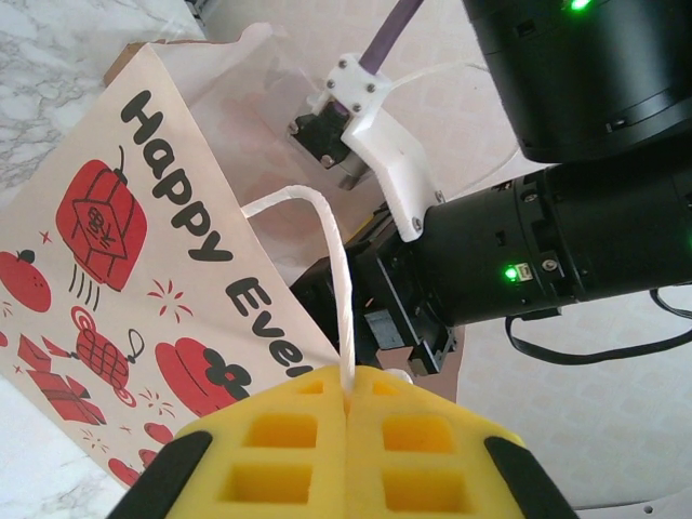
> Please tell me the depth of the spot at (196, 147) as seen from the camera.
Approximately 5.7 in
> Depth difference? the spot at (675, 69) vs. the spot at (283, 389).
Approximately 1.3 in
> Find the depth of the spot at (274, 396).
Approximately 3.0 in
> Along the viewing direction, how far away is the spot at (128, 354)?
Approximately 8.3 in
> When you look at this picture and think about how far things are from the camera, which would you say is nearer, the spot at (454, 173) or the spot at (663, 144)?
The spot at (663, 144)
